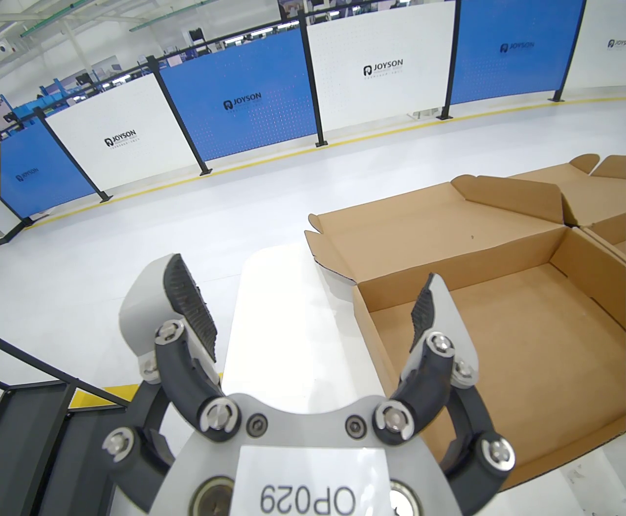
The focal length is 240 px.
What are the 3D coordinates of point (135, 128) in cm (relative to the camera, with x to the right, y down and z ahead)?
(-182.4, -145.8, 242.4)

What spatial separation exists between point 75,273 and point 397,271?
2.416 m

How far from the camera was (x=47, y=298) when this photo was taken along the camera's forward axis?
158.6cm

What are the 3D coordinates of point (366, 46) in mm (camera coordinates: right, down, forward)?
(597, -2079, 2130)

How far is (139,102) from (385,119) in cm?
267.7

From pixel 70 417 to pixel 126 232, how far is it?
1.738m

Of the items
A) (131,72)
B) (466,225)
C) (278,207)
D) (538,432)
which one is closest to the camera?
(538,432)

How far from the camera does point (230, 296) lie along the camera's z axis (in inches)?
52.90

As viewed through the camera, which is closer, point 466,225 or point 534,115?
point 466,225

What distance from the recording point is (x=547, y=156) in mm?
1720

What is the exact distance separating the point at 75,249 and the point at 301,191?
82.84 inches

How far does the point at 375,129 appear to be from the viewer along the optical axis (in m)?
2.665

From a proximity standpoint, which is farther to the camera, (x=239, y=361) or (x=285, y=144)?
(x=285, y=144)

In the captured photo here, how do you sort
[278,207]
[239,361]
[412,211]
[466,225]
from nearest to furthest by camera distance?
[239,361], [466,225], [412,211], [278,207]

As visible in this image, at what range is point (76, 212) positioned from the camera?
2.614m

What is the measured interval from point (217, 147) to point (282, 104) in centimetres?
89.3

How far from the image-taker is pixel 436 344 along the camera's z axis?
83 mm

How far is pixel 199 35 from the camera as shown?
2.952m

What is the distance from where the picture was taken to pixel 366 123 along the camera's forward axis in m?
2.677

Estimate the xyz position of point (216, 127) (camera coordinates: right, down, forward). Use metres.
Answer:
(-0.973, -1.514, 2.564)

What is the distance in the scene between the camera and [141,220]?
2161 mm

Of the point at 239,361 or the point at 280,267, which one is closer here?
the point at 239,361

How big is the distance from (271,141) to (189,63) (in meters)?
1.056
